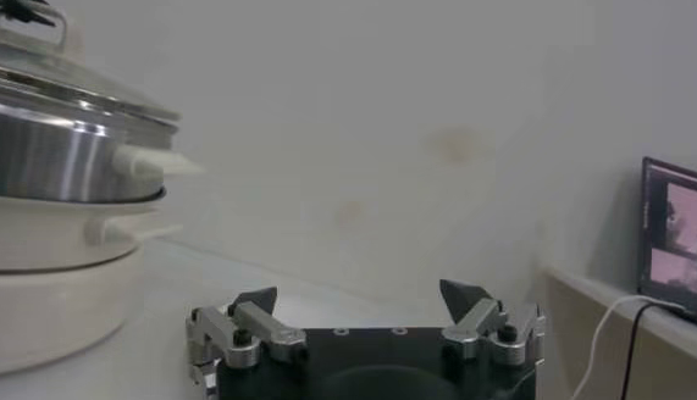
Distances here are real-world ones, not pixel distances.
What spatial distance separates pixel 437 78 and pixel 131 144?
0.54m

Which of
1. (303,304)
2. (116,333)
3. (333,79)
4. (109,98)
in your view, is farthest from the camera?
(333,79)

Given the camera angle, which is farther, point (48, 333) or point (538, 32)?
point (538, 32)

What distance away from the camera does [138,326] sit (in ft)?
1.44

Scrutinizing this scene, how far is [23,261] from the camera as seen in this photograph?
0.29 metres

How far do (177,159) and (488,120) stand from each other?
55.2cm

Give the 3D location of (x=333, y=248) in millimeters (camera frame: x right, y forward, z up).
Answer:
(-27, 742, -89)

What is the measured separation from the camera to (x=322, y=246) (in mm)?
741

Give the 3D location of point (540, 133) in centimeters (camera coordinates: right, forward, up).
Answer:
(34.8, 73.3, 12.1)

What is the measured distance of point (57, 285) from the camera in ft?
1.05

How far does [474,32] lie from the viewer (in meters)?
0.71

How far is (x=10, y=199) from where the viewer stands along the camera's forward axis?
27.2 cm

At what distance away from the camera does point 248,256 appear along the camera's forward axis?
29.09 inches

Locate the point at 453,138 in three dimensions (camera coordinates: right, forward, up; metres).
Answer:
(0.189, 0.727, 0.111)

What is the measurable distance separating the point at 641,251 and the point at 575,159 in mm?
191

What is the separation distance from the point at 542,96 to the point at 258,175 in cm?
53.1

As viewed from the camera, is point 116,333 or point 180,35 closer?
point 116,333

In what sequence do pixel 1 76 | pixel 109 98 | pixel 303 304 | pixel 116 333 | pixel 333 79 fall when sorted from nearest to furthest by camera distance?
1. pixel 1 76
2. pixel 109 98
3. pixel 116 333
4. pixel 303 304
5. pixel 333 79

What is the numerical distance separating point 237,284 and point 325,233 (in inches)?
7.29

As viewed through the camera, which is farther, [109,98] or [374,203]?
[374,203]

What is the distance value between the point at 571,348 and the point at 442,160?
423mm

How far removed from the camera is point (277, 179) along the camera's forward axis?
72.5 centimetres

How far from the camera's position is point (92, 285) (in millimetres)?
348
